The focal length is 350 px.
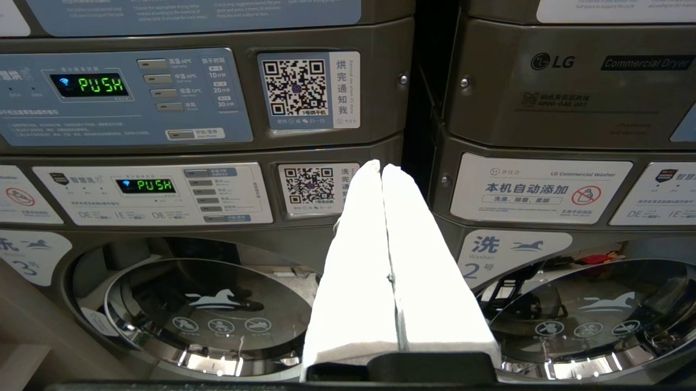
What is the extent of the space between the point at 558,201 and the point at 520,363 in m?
0.523

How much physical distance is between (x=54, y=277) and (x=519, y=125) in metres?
0.806

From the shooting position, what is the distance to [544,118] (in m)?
0.385

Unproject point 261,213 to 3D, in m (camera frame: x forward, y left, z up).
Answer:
(0.494, 0.119, -0.018)

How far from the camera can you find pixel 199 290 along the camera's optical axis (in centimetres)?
67.7

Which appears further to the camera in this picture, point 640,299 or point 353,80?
point 640,299

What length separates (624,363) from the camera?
2.639ft

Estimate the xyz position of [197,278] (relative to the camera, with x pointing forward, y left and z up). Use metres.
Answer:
(0.650, 0.275, -0.144)

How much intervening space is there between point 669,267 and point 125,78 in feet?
2.712

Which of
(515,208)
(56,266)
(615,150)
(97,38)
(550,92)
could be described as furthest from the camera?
(56,266)

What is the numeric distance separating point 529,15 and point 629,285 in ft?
1.819

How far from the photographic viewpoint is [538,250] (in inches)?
21.12

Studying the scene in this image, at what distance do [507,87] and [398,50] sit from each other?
0.120 meters

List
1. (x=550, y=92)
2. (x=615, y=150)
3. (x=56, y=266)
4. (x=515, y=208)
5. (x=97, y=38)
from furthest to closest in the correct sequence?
(x=56, y=266), (x=515, y=208), (x=615, y=150), (x=550, y=92), (x=97, y=38)

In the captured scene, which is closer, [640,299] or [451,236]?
[451,236]

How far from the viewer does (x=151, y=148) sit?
413mm

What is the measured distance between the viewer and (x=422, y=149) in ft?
1.667

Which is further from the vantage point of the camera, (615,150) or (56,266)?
(56,266)

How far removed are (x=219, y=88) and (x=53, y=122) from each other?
20.0 centimetres

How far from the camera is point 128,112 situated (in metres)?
0.380

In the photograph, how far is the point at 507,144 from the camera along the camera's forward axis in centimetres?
41.3

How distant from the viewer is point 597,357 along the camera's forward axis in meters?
0.806

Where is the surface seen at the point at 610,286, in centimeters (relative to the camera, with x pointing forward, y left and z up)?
(62.5, -47.3, -15.5)
